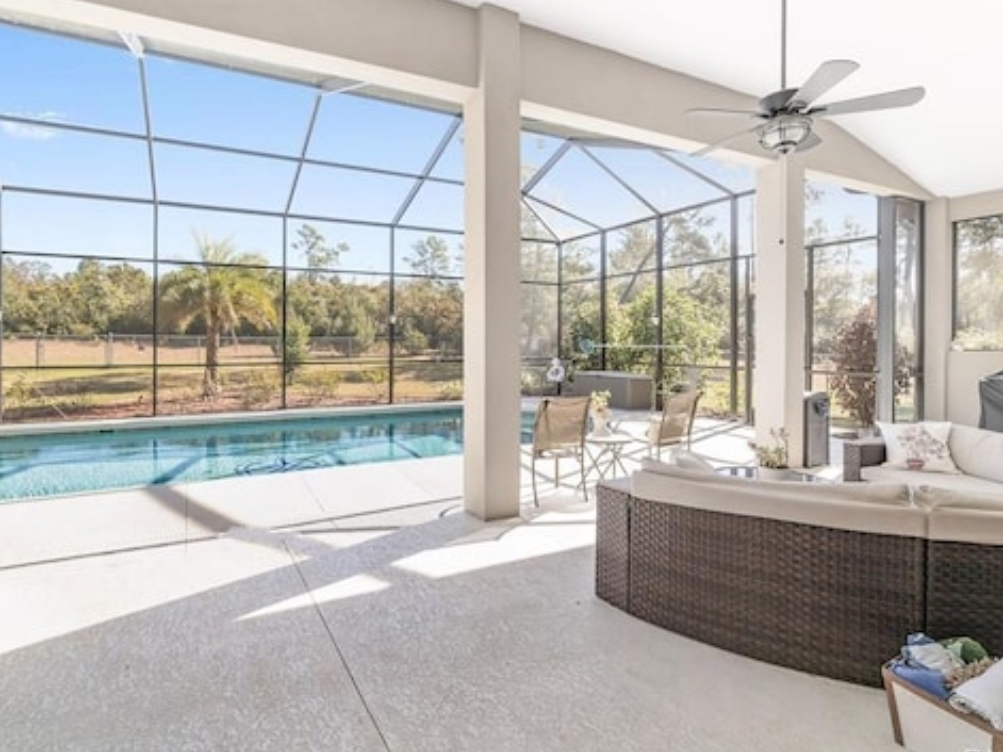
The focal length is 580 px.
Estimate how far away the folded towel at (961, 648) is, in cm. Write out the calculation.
Edges: (939, 641), (989, 656)
True span ≈ 17.5 cm
Apparent span = √((989 - 939)² + (656 - 641)²) = 52 px
Depth = focal length × true span / apparent span = 580 × 17.5 / 52 = 195.2 cm
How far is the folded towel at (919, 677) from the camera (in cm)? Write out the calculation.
Edges: (890, 663), (949, 691)
True span ≈ 21.3 cm
Apparent span = √((949 - 890)² + (691 - 663)²) = 65 px
Depth = focal length × true span / apparent span = 580 × 21.3 / 65 = 190.1 cm
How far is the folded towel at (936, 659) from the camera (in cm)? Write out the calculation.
Edges: (903, 647), (961, 667)
True span ≈ 20.5 cm
Apparent span = √((961 - 903)² + (667 - 647)²) = 61 px
Depth = focal length × true span / apparent span = 580 × 20.5 / 61 = 194.9 cm
